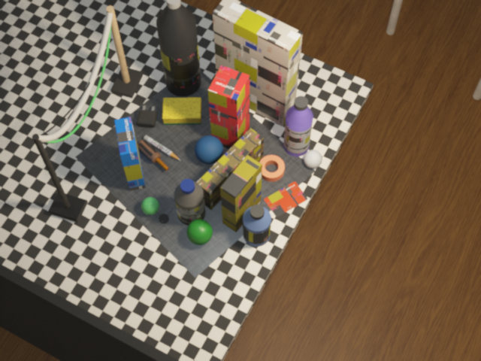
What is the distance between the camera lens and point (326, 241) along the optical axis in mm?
2464

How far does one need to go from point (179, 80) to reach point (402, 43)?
3.833 ft

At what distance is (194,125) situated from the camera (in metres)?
1.926

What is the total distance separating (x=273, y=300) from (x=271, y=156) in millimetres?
658

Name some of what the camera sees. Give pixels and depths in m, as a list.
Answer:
- bottle (256, 226): 1.701 m

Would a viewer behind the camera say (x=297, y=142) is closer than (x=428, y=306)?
Yes

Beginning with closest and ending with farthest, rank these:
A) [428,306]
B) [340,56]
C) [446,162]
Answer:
[428,306]
[446,162]
[340,56]

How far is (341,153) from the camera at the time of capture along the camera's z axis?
2.603 m

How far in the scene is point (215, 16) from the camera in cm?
170.7

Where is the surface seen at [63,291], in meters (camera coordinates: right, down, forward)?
(-0.382, 0.239, 1.739)

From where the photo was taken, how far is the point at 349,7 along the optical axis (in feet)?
9.427

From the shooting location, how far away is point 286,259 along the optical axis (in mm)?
2438

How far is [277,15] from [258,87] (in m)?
1.088

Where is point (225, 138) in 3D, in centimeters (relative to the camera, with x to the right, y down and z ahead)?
(-3.4, -9.8, 185.5)

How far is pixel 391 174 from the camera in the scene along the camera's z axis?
256.7 cm

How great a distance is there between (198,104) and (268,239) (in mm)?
374

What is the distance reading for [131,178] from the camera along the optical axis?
1798mm

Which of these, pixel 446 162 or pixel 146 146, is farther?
pixel 446 162
